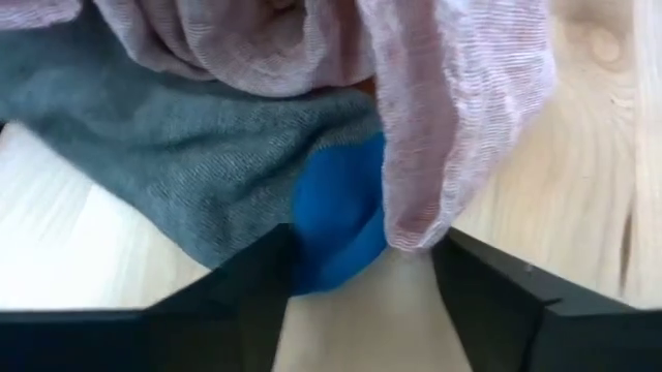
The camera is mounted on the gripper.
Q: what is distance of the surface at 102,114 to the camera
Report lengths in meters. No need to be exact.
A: The depth is 0.11 m.
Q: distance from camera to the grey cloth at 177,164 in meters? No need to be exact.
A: Close to 0.10 m.
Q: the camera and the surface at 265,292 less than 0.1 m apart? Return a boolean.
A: true
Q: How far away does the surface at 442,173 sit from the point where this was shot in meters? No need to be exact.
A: That's 0.08 m.
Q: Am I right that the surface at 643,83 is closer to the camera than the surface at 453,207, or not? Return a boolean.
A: false
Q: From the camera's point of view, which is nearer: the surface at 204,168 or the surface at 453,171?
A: The surface at 453,171 is closer to the camera.
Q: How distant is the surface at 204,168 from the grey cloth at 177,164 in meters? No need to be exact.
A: Close to 0.01 m.
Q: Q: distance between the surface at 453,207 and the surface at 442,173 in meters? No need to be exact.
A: Somewhere around 0.01 m.
